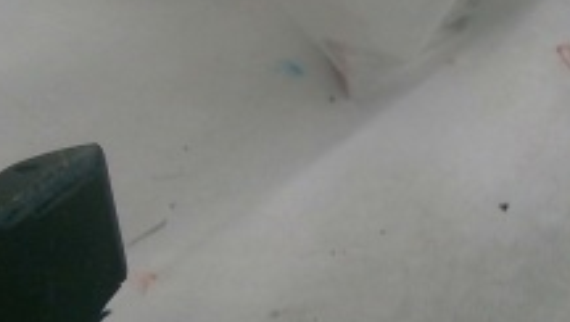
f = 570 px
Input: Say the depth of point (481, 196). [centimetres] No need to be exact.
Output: 17 centimetres
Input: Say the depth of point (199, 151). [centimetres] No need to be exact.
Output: 19 centimetres
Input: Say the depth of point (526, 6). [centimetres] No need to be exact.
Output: 23 centimetres
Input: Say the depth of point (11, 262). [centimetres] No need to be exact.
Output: 7 centimetres
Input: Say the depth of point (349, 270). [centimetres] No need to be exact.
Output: 15 centimetres
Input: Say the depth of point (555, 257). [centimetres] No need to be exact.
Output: 15 centimetres
